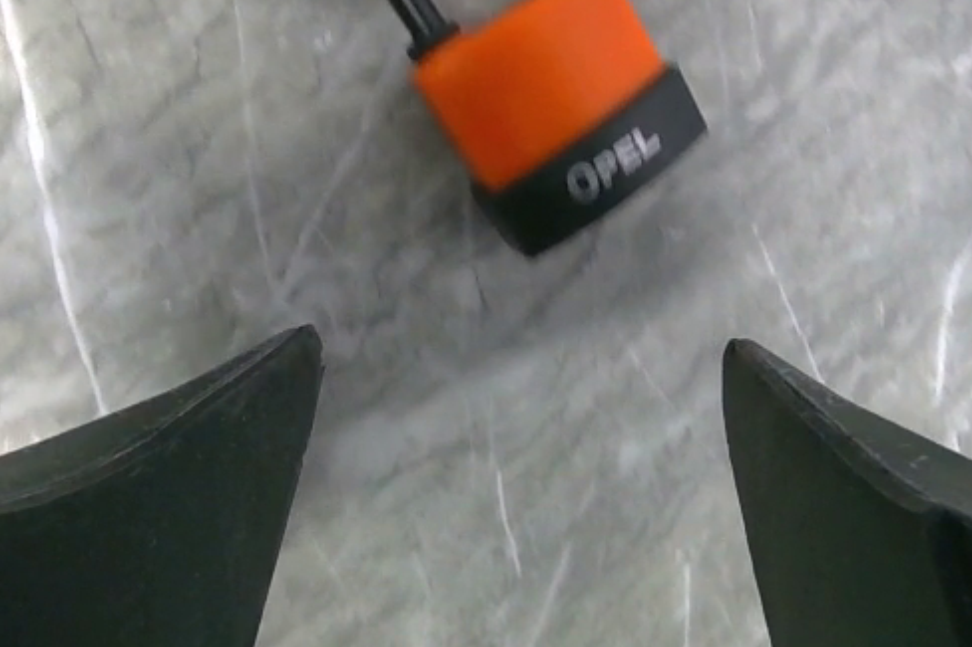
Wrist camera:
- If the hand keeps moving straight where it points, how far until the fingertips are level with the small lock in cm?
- About 3.1 centimeters.
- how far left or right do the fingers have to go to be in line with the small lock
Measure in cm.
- 0.6 centimeters to the right.
